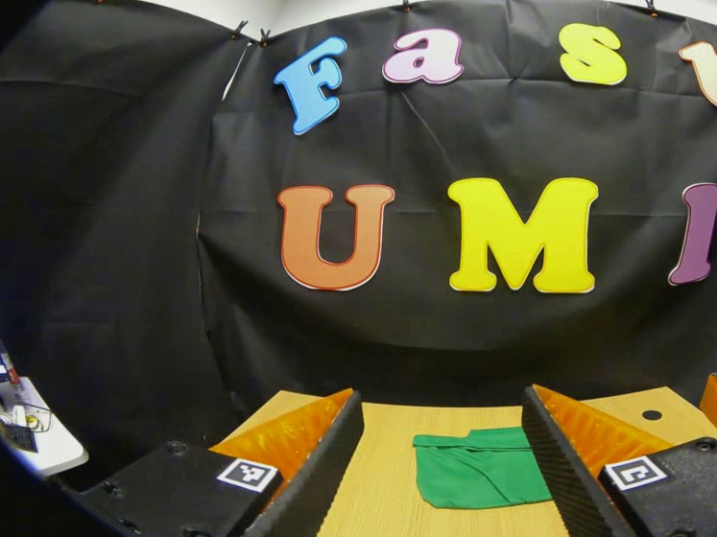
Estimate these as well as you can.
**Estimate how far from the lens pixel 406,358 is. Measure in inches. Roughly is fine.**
28 in

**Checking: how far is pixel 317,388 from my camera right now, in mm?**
816 mm

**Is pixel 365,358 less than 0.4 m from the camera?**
no

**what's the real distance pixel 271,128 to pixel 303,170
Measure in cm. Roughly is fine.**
19 cm

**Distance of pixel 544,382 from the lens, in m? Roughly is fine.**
0.61 m

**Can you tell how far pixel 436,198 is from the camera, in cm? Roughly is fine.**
63 cm

